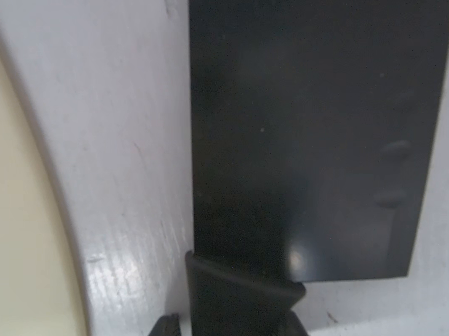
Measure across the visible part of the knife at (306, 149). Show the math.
Actual size ≈ 6.4 cm
Edges: (192, 149), (430, 149)
Size in the image = 430 - 192 = 238 px
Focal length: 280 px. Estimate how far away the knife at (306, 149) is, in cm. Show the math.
Distance from the camera = focal length * actual size / size in the image = 280 * 6.4 / 238 = 7.5 cm
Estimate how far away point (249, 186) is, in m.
0.076
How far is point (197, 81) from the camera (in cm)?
7.1
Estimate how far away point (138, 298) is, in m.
0.093
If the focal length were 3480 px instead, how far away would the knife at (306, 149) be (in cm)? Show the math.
Distance from the camera = focal length * actual size / size in the image = 3480 * 6.4 / 238 = 93.6 cm
